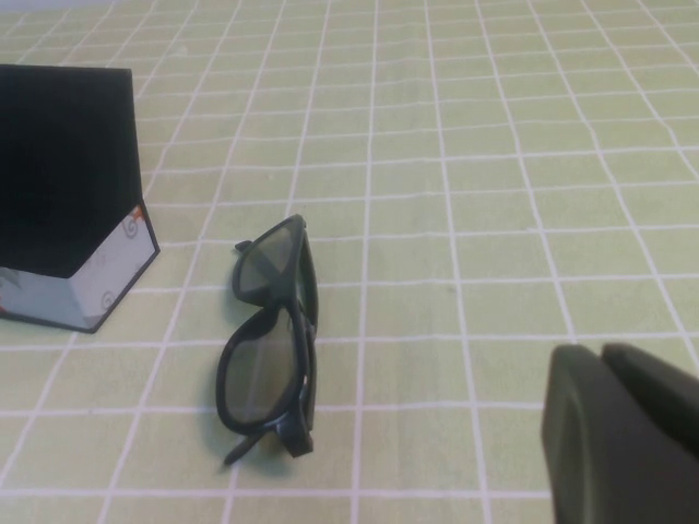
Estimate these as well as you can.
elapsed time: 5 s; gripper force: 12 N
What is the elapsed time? 5 s
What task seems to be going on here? Possibly picking up the sunglasses
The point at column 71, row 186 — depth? Roughly 363 millimeters.
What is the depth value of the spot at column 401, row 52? Roughly 565 millimeters.
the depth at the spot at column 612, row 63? Roughly 505 millimeters.
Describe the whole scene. A pair of black sunglasses lies folded on a pale yellow-green surface marked with a grid of white lines. At the left edge is a box-like object with a black top and light grey sides. A blurry dark shape, probably part of the gripper, fills the lower right corner.
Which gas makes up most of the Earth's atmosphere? Nitrogen
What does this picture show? It shows black sunglasses on a pale yellow-green gridded surface, with a black and light grey box-like object to the left and a dark blurry shape at the lower right.
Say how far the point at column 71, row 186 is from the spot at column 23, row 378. Roughly 107 millimeters.
